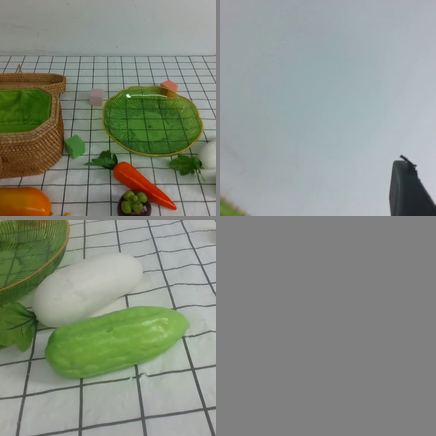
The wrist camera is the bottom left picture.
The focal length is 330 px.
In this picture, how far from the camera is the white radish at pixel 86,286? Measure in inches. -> 12.6in.
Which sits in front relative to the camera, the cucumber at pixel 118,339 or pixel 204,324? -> The cucumber at pixel 118,339.
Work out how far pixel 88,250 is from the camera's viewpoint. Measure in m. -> 0.461m.
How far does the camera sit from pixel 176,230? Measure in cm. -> 46.5cm.
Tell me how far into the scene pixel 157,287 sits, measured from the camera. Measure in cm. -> 37.0cm.
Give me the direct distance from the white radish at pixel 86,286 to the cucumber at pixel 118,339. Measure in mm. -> 82mm.
